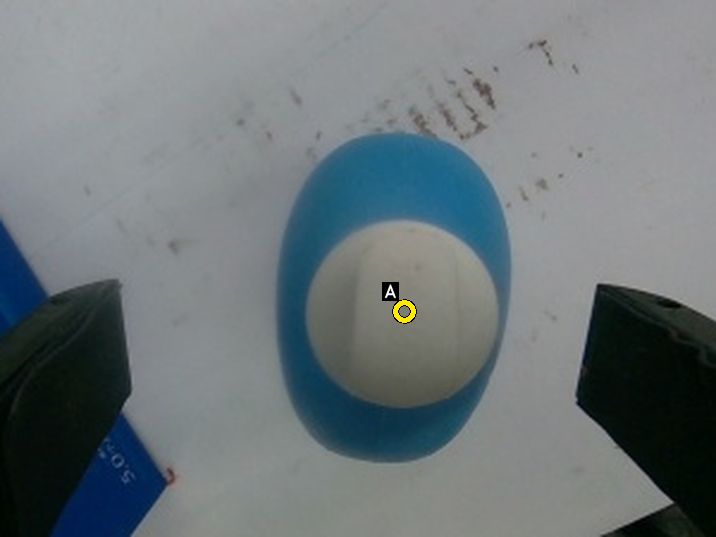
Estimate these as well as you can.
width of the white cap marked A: 32 mm
